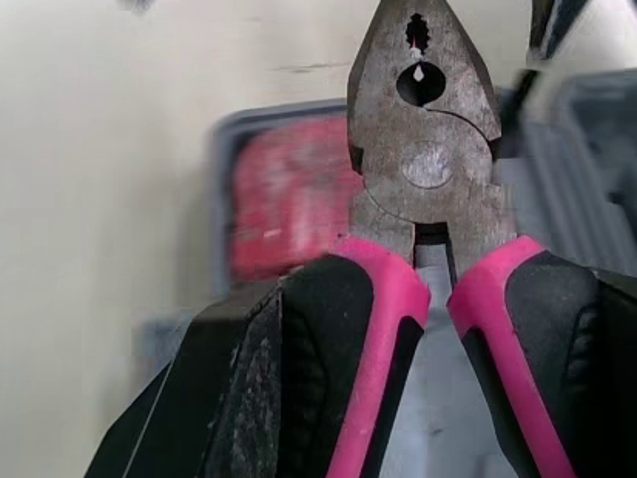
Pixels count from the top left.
Where in the image can you see the pliers? Don't guess: give 'none' if it isn't shown. (x=421, y=125)
